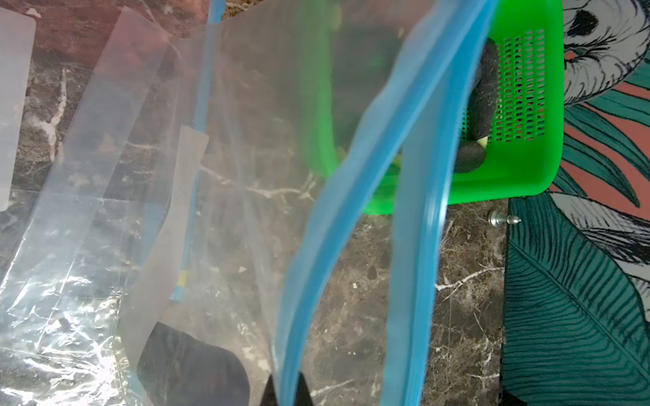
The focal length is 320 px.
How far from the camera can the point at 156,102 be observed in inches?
10.52

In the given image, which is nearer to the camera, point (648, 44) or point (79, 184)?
point (79, 184)

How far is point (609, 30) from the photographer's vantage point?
0.566 meters

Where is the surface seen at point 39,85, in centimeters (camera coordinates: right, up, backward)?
(-22.0, 8.5, -22.1)

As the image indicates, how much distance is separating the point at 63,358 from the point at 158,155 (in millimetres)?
174

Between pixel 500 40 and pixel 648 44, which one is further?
pixel 648 44

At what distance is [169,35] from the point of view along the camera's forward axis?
273 mm

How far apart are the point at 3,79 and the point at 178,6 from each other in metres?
0.148

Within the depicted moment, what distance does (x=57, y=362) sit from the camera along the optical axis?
22.9cm

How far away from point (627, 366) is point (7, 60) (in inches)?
31.49

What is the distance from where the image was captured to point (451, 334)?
500 millimetres

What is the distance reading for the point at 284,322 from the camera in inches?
3.19

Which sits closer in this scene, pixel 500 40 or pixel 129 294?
pixel 129 294

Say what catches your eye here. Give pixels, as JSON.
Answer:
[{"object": "blue zipper", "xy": [423, 278]}]

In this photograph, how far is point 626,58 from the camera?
54.7 cm

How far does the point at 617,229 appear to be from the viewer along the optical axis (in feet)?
1.760

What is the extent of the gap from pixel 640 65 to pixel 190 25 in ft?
2.083

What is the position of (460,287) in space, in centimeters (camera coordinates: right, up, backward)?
(20.2, -12.1, -51.2)
